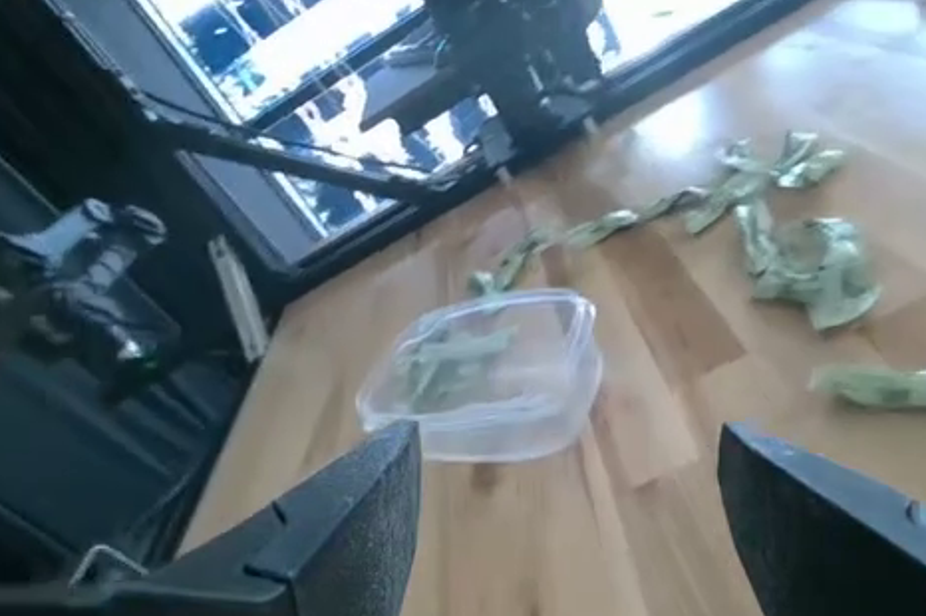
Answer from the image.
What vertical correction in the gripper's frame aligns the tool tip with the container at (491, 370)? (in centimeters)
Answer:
Shift 10.4 cm down.
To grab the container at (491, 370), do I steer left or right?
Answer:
Left, no doubt.
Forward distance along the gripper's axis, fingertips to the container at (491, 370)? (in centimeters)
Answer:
Roughly 26.7 cm.
